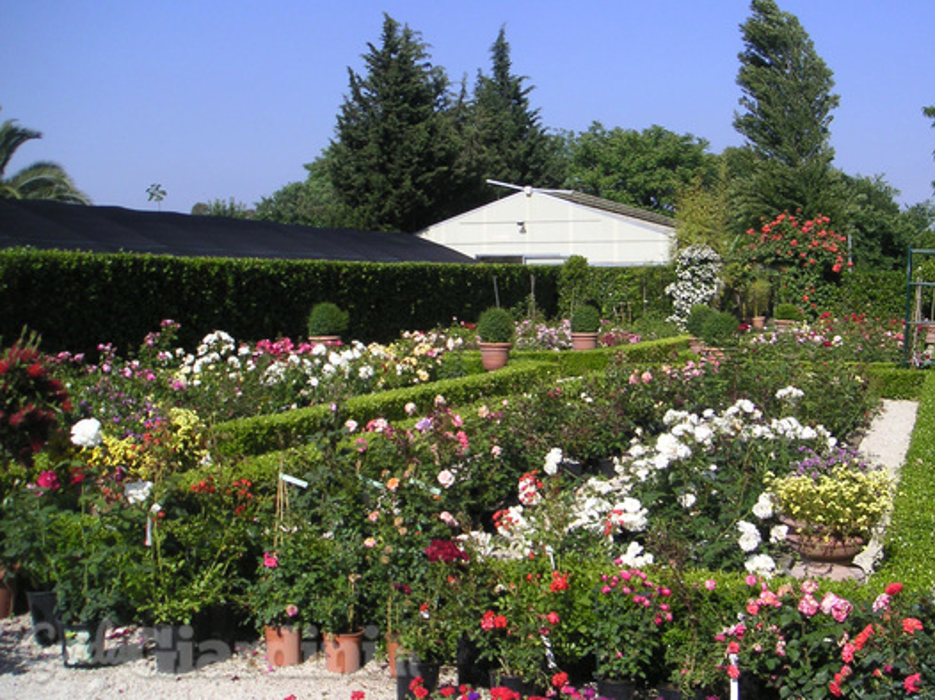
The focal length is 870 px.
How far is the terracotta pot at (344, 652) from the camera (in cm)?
397.9
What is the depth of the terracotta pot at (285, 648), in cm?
405.1
